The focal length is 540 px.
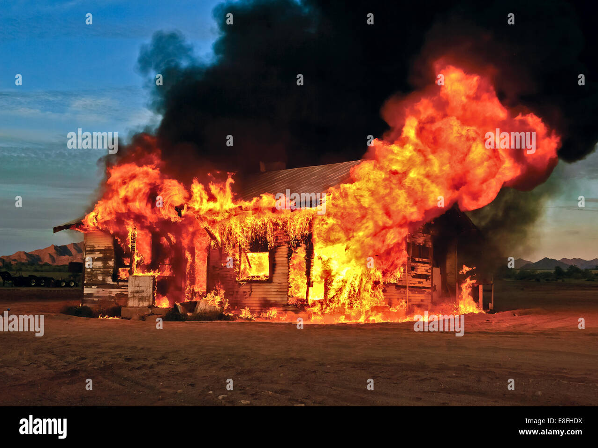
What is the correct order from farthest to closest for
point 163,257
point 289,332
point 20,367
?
point 163,257, point 289,332, point 20,367

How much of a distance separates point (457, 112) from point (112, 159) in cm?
1225

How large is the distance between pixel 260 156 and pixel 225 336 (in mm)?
15547

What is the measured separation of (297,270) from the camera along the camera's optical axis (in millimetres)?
18688

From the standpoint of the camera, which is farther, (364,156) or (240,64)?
(240,64)

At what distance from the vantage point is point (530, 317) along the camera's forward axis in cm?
1734

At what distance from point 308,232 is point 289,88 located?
10.6 meters

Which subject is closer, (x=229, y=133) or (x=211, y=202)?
(x=211, y=202)

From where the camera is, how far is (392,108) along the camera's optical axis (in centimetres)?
1857

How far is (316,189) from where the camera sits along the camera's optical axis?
20.2 meters

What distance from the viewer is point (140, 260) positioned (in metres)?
21.0

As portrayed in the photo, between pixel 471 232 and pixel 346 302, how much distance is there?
35.0ft

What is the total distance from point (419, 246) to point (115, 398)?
1615 cm

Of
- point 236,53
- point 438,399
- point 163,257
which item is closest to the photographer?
point 438,399

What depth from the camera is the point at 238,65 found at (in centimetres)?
2495

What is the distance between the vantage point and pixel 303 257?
18.5 meters

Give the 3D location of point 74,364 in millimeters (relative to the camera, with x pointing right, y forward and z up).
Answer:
(-3878, 9270, -2438)

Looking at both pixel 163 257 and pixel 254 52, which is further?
pixel 254 52

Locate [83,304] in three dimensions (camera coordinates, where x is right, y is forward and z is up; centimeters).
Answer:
(-952, 2370, -356)

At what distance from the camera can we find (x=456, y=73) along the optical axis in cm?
1656

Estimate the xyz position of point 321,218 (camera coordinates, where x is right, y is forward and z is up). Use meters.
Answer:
(0.76, 18.00, 0.18)

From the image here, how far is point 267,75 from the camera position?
25.7 m
